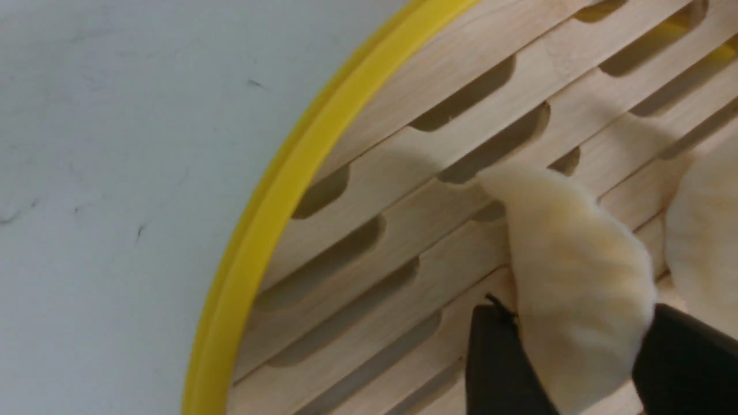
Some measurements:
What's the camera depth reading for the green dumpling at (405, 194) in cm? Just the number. Not in view.
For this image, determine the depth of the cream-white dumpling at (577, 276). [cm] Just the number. 11.6
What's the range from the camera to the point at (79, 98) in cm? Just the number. 14.6
